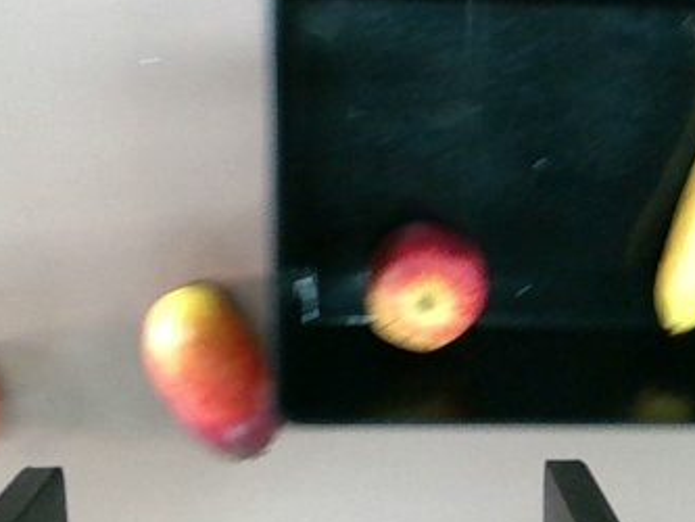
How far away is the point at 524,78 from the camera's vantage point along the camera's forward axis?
474 millimetres

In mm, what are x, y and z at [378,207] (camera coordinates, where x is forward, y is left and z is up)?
(507, -20, 34)

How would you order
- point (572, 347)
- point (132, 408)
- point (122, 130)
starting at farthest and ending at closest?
point (132, 408) → point (572, 347) → point (122, 130)

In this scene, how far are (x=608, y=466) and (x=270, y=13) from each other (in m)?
0.41

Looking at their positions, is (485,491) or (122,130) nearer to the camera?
(122,130)

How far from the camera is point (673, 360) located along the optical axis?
20.02 inches

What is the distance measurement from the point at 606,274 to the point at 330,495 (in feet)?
0.82

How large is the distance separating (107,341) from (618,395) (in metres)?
0.32

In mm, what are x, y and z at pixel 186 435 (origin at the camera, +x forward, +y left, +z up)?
(574, 110, -119)

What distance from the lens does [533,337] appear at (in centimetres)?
53.2

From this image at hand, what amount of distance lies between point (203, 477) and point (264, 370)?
0.392ft

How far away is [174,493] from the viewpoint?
1.949 feet

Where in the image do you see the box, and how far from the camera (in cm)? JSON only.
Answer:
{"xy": [583, 19], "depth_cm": 45.9}

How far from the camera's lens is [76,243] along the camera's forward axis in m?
0.51

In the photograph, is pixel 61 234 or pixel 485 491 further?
pixel 485 491

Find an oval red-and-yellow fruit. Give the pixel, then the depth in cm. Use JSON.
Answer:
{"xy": [209, 366], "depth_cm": 49.8}

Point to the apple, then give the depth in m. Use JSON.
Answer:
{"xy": [428, 282], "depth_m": 0.460}

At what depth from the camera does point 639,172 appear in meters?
0.50

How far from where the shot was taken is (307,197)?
503mm

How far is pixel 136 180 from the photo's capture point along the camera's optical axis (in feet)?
1.63
